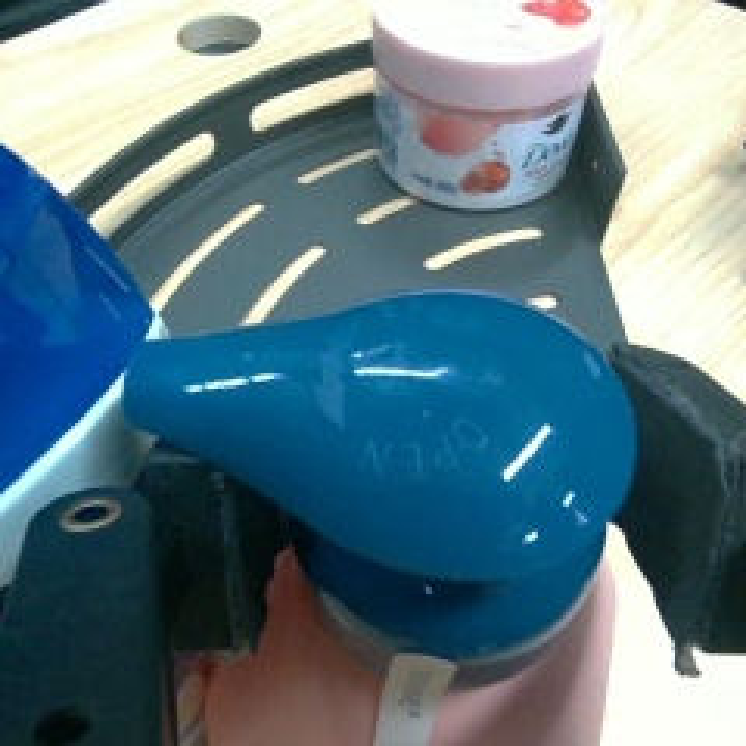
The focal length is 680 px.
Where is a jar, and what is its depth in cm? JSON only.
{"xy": [486, 94], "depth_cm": 25.3}
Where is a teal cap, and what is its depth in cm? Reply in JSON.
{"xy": [411, 427], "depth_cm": 5.4}
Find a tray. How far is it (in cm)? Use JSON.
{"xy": [240, 219], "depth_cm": 30.0}
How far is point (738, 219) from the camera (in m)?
0.30
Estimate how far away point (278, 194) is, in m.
0.31
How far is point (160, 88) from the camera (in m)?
0.37
